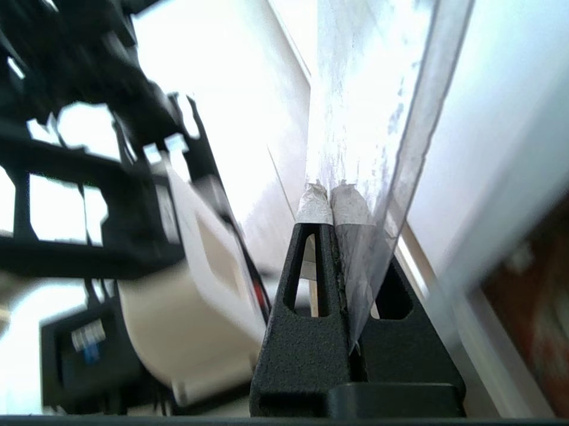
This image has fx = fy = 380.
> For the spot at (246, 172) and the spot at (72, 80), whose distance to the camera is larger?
spot at (246, 172)
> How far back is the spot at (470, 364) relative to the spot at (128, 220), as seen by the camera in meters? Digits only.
0.11
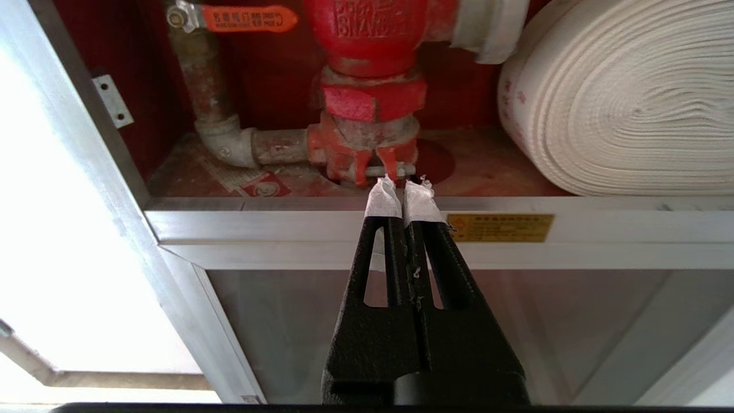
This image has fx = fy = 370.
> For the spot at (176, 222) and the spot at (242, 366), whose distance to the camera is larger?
spot at (242, 366)
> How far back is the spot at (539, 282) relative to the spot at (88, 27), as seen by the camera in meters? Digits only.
0.09
